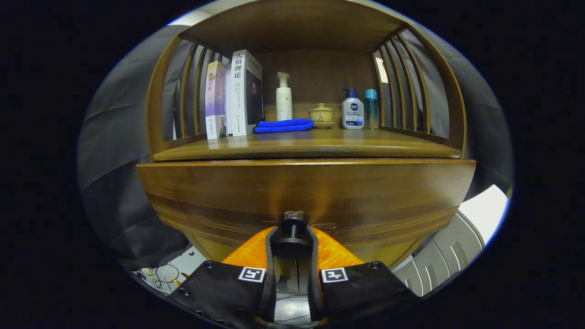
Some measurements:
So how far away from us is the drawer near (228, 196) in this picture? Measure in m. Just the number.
0.154
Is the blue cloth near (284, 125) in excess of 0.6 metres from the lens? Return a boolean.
false
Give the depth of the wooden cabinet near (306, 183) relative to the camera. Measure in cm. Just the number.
13.8
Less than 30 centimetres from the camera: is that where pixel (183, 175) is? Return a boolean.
true
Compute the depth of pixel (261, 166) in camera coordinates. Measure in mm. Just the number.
138
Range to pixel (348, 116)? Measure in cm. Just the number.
36.9
